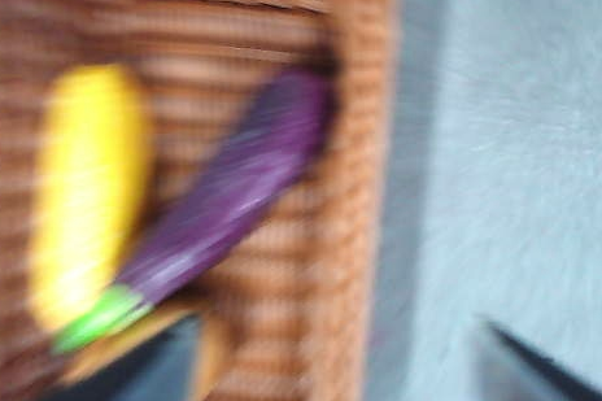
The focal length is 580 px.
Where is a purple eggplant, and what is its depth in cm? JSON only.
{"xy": [279, 135], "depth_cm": 25.5}
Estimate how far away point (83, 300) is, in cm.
26.4
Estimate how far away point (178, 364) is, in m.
0.107
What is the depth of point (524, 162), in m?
0.295
